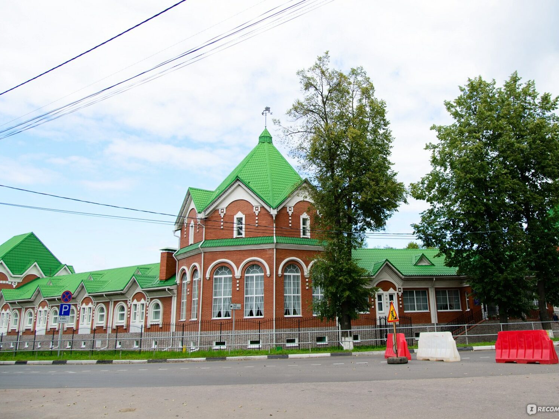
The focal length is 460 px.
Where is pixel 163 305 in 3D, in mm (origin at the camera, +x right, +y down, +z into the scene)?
(-8407, 7020, 33158)

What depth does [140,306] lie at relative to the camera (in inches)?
1394

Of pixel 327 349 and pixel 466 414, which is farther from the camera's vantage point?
pixel 327 349

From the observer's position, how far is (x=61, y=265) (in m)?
56.4

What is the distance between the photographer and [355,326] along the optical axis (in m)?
29.4

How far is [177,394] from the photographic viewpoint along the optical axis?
9.63 metres

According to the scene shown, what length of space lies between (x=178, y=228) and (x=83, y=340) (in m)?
9.64

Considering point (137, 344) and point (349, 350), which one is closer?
point (349, 350)

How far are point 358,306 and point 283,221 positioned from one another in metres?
7.02

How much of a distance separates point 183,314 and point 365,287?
1204cm

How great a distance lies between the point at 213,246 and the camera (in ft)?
92.8

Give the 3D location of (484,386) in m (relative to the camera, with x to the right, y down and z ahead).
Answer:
(4.24, 3.66, 9.39)

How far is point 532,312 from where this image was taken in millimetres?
31777

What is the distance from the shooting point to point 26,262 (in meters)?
54.0

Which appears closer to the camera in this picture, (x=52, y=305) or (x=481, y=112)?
(x=481, y=112)

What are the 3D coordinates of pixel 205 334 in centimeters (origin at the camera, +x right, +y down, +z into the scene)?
(-433, 734, 2678)

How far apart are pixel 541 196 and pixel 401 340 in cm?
1738

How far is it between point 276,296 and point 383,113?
12.3m

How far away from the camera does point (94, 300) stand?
4009 centimetres

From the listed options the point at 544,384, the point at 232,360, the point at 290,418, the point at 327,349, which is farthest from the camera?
the point at 327,349

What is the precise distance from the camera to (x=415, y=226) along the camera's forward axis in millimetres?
28546

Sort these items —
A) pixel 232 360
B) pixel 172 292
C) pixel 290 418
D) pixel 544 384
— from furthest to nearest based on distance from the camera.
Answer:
pixel 172 292
pixel 232 360
pixel 544 384
pixel 290 418

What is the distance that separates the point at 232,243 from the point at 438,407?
2141 cm
